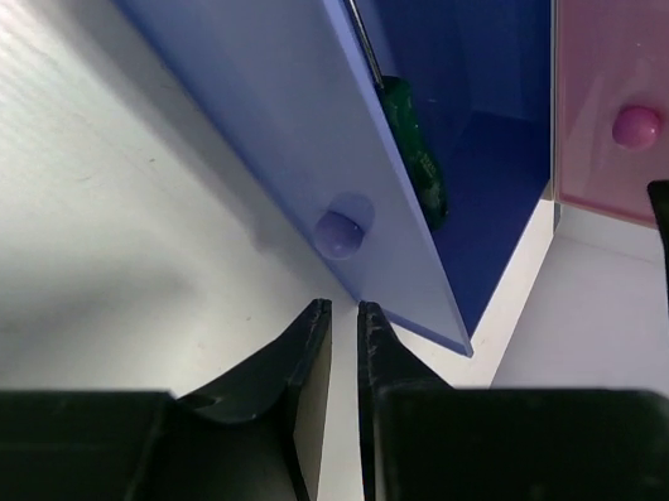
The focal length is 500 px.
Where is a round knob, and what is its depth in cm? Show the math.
Pixel: (638, 126)
Edges: (615, 123), (659, 134)
Apparent size = √((659 − 615)² + (134 − 123)²) = 45 px
Real size ≈ 1.8 cm
Distance = focal length × real size / apparent size = 500 × 1.8 / 45 = 20.0 cm
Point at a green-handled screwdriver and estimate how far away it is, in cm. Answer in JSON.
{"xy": [420, 164], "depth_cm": 24.7}
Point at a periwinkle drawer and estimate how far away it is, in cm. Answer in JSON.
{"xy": [250, 25], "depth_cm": 11.0}
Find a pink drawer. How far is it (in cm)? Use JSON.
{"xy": [668, 44], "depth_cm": 18.0}
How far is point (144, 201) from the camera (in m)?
0.158
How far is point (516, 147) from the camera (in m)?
0.314
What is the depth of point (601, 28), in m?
0.188
